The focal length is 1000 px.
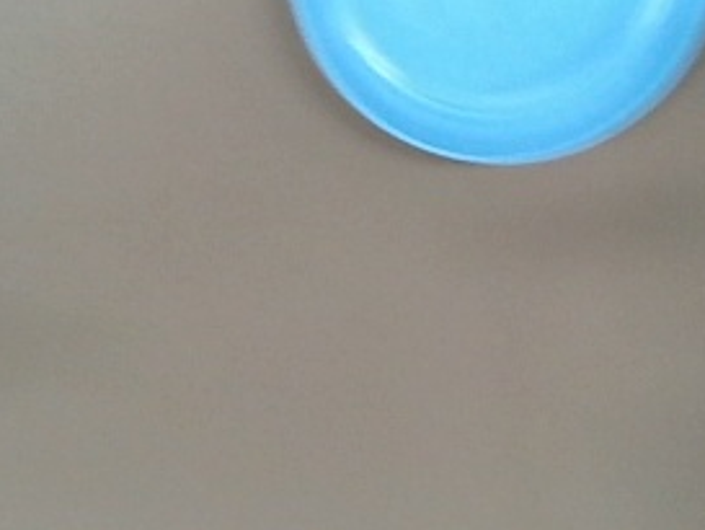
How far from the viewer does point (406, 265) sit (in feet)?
1.76

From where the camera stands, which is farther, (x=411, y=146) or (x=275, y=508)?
(x=275, y=508)

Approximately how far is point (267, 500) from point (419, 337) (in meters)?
0.14

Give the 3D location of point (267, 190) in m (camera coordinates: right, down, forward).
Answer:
(-0.045, -0.040, 0.528)

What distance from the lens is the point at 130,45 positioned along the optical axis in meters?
0.51

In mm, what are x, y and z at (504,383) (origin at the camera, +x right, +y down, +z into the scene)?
(84, 65, 557)

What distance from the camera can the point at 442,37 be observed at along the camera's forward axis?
1.593ft

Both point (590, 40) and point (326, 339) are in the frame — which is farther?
point (326, 339)

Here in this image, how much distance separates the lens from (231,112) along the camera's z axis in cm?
51.4

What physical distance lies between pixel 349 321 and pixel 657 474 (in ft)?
0.64

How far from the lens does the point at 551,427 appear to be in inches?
22.20

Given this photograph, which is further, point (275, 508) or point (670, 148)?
point (275, 508)

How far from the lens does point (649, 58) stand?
18.70 inches

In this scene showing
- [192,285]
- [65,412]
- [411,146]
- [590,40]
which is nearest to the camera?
[590,40]

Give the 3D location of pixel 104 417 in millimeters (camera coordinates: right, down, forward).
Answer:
(-144, 88, 586)

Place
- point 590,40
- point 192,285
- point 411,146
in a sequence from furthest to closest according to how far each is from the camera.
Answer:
point 192,285 → point 411,146 → point 590,40

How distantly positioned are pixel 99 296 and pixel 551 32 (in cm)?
28.2

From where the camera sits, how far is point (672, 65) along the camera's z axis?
47.3 centimetres

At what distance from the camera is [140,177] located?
53.1cm

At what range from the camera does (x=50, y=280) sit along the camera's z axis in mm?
557

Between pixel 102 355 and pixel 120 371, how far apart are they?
0.045 ft

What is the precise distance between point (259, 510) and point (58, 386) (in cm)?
13.8

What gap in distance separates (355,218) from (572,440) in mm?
176
